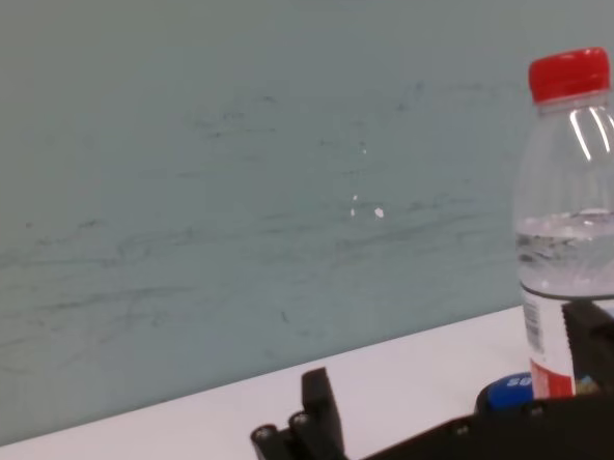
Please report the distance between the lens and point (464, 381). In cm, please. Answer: 48.7 centimeters
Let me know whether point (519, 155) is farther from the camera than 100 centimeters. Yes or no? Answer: no
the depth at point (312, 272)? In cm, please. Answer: 56.5 centimeters
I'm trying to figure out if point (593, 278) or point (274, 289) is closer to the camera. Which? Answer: point (593, 278)
